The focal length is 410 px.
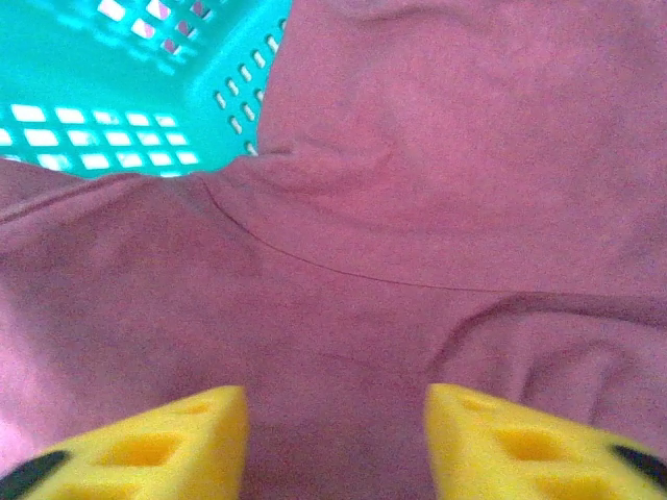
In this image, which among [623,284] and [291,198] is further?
[291,198]

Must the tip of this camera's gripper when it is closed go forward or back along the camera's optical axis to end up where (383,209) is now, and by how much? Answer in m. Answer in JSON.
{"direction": "forward", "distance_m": 0.061}

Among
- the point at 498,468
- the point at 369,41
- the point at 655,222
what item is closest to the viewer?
the point at 498,468

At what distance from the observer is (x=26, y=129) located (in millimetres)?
136

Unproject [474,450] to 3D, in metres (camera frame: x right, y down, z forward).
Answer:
(0.023, 0.031, 0.064)

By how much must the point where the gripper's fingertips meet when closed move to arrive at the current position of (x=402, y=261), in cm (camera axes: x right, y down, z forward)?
(2.6, -3.1, 6.0)

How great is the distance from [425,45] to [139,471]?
14.8 centimetres

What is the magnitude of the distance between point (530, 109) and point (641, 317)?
76 millimetres

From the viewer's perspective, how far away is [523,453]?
0.072 metres

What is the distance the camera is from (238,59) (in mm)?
186

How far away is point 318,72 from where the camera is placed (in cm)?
16.4

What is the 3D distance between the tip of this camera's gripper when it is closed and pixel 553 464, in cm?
4.6

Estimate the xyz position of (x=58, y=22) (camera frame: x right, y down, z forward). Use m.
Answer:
(-0.097, -0.082, 0.146)

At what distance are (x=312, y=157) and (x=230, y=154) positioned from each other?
5.2 cm

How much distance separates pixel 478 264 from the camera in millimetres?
145

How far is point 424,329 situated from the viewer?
14.7 centimetres

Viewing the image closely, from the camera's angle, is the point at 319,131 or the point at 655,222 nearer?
the point at 655,222

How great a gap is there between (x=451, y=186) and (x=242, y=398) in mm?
100

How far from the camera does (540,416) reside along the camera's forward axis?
0.239ft

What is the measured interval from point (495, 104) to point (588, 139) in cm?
3.1

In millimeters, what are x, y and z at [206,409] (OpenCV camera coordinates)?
(-23, 31, 79)

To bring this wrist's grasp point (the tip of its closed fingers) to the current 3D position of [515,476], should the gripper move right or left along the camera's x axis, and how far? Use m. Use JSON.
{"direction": "right", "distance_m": 0.024}

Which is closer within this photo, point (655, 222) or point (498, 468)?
point (498, 468)

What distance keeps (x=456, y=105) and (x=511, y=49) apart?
25 mm

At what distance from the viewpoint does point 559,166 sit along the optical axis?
13.5cm

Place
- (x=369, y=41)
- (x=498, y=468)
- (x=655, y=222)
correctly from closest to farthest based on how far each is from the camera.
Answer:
(x=498, y=468) → (x=655, y=222) → (x=369, y=41)

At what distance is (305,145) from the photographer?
0.162 meters
